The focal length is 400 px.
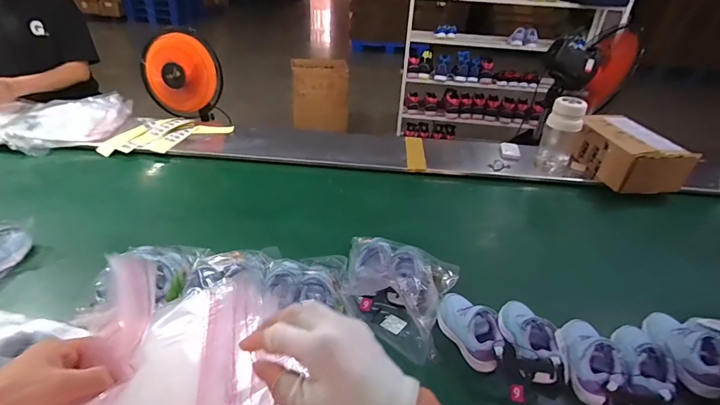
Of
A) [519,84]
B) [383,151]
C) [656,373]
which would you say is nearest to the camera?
[656,373]

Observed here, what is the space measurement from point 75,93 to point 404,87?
5.576ft

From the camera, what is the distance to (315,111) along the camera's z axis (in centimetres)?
274.4

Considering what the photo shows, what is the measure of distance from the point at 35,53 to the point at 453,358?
1723 mm

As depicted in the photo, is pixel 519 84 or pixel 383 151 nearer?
pixel 383 151

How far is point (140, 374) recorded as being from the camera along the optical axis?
44.2 centimetres

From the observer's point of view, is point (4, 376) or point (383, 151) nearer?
point (4, 376)

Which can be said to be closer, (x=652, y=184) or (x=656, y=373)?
(x=656, y=373)

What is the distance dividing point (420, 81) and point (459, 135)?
1.483ft

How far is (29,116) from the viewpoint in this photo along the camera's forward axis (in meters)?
1.251

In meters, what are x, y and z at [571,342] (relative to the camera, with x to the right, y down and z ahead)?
(0.349, 0.230, 0.657)

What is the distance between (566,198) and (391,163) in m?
0.556

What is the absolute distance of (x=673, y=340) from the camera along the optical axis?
66.5cm

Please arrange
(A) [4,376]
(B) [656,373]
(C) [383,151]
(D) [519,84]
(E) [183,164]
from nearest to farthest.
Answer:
1. (A) [4,376]
2. (B) [656,373]
3. (E) [183,164]
4. (C) [383,151]
5. (D) [519,84]

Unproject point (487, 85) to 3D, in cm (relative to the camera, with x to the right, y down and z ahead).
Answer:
(75.0, -69.1, 235.8)

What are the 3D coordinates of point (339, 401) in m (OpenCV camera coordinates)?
(-0.016, 0.149, 0.298)

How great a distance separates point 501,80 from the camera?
2.323 m

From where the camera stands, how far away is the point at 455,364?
0.663 m

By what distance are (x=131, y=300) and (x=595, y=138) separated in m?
1.246

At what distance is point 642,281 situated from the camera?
134.9 centimetres

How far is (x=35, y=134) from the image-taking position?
119.3 centimetres

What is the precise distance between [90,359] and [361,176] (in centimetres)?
89.7

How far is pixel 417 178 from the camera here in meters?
1.228
